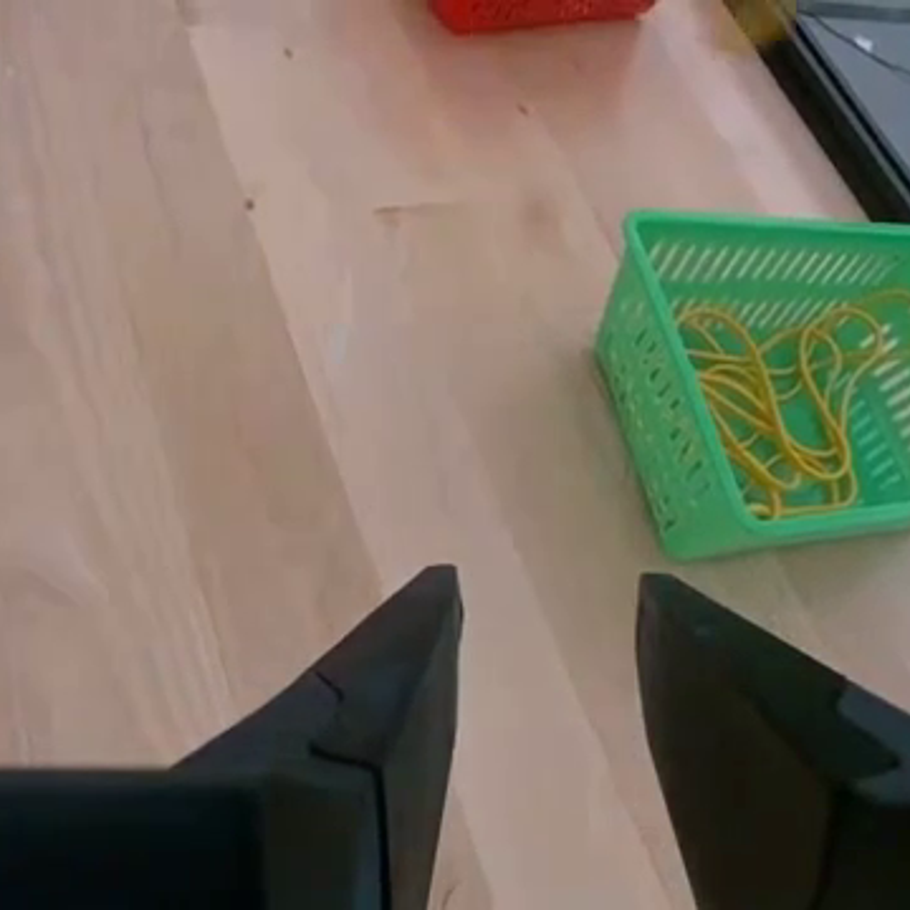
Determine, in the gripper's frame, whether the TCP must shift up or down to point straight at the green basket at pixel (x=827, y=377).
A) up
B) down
B)
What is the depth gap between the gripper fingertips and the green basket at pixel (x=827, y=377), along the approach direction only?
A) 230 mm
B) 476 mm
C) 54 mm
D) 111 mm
A)
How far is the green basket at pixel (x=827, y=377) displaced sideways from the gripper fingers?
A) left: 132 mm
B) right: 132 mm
B)
